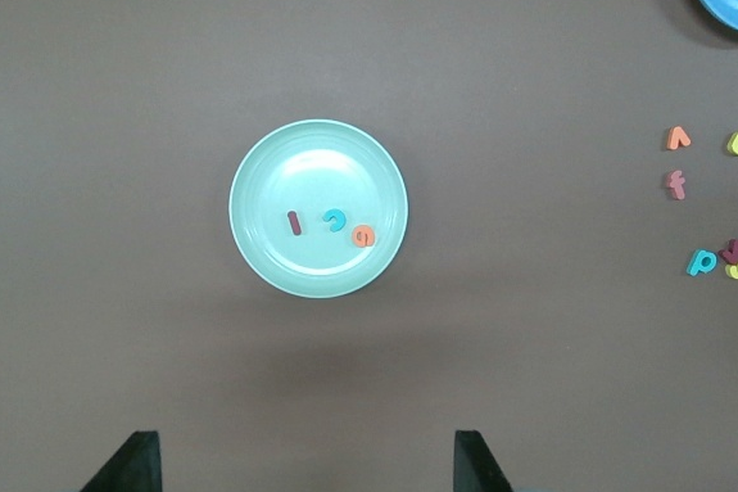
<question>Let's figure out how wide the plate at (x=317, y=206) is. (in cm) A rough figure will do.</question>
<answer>20 centimeters</answer>
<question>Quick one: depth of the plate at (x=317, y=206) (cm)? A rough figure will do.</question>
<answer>57 centimeters</answer>
